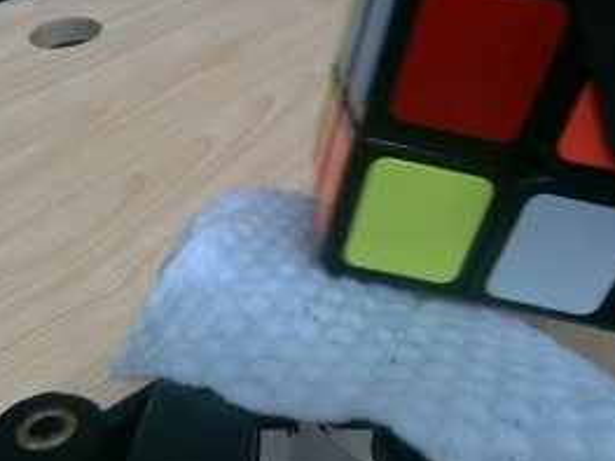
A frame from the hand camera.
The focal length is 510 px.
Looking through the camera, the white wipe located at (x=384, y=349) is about 72mm away.
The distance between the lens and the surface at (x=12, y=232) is 200mm.
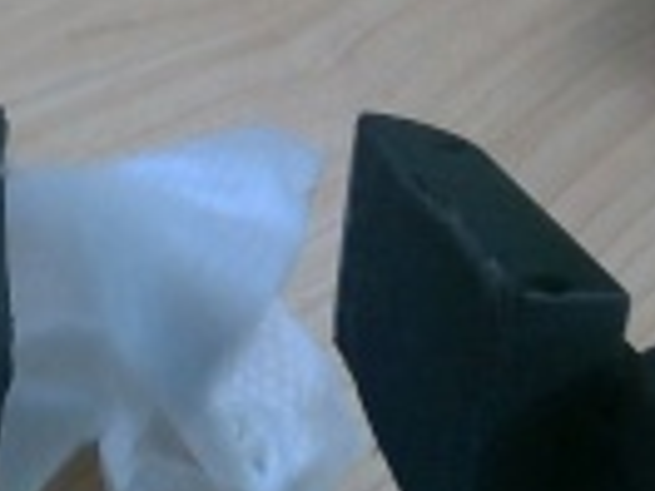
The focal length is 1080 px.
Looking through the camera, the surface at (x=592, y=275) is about 82mm away.
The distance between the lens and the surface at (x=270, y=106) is 274mm.
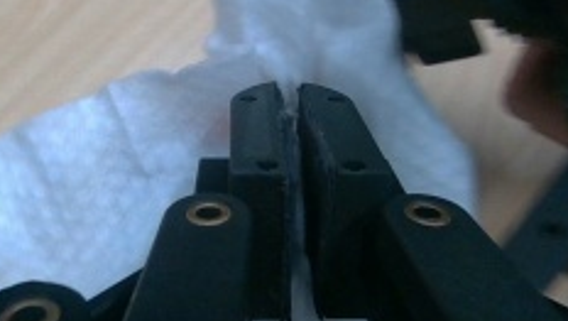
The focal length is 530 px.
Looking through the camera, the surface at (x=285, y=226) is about 81mm away.
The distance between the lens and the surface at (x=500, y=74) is 248mm.
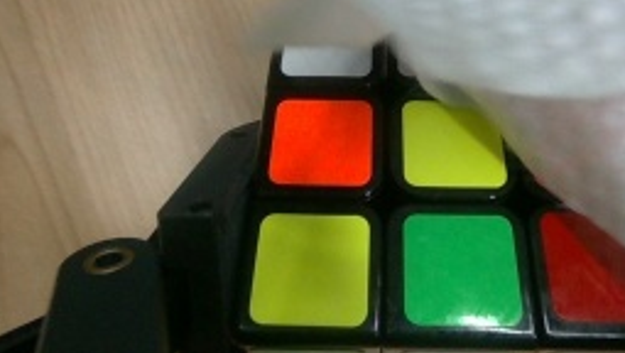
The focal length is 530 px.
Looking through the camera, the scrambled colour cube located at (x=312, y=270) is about 79mm away.
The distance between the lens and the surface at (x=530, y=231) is 78mm.
